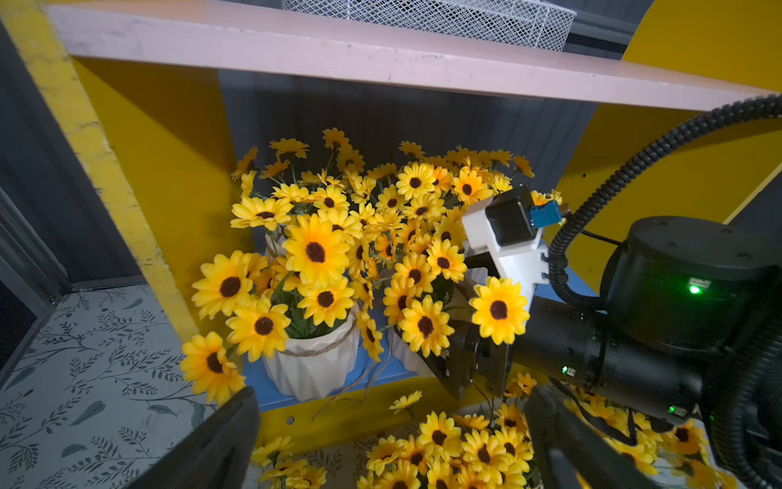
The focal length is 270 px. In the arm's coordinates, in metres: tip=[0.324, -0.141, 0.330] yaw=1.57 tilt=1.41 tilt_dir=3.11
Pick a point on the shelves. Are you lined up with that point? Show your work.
Shelves: pixel (169, 161)
Spot straight below the gripper: below the image
Gap right in the image ≈ -0.126 m
Gap up in the image ≈ 0.101 m
Image right, in the arm's axes = (cos(yaw), sin(yaw)) = (cos(1.57), sin(1.57)) = (0.001, 1.000)
Image up, in the arm's axes = (-sin(yaw), cos(yaw)) = (-1.000, 0.001)
Move = gap right × image right + gap up × image up = -0.126 × (0.001, 1.000) + 0.101 × (-1.000, 0.001) = (-0.101, -0.126) m
New position = tip + move = (0.324, -0.141) + (-0.101, -0.126) = (0.223, -0.267) m
Distance to move = √((-0.101)² + (-0.126)²) = 0.161 m
Lined up (within 0.02 m)? 0.161 ≥ 0.02, so no
